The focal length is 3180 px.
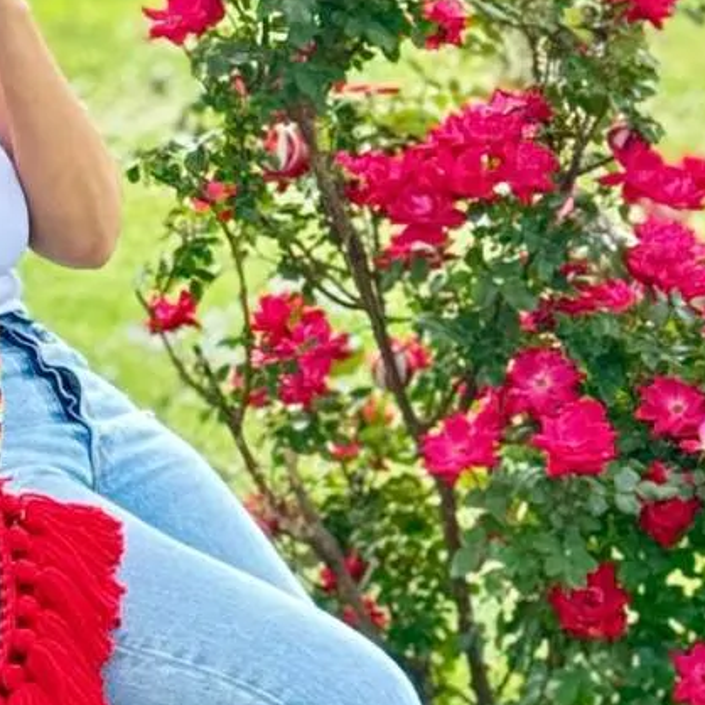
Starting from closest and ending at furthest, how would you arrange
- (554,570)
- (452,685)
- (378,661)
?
(378,661) → (554,570) → (452,685)

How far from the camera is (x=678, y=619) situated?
14.4 feet

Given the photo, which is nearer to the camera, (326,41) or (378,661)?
(378,661)

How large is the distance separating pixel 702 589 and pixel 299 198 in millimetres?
917

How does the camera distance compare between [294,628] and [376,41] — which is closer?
[294,628]

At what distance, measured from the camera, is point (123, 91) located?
38.2 feet

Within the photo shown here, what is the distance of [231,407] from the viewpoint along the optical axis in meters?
4.69

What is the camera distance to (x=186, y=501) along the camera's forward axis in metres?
3.65

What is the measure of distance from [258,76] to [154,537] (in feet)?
3.52

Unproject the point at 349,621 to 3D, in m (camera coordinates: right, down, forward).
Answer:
(0.00, 0.40, 4.70)

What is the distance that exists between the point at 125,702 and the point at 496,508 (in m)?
0.99

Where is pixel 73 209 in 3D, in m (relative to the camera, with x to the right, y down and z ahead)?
(-0.32, -0.16, 3.66)

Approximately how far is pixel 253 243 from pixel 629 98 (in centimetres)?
63

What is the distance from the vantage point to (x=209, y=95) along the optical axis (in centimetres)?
435

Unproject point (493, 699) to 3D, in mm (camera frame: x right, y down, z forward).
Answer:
(206, 506, 4644)

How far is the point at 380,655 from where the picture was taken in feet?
11.0

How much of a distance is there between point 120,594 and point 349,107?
1.37m

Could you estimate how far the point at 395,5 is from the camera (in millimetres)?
4268

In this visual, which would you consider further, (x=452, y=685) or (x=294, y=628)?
(x=452, y=685)

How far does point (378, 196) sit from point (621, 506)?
22.0 inches

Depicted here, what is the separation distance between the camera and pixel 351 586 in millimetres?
4682

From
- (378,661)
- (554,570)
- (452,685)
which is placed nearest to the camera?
(378,661)

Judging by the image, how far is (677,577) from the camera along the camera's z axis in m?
5.56
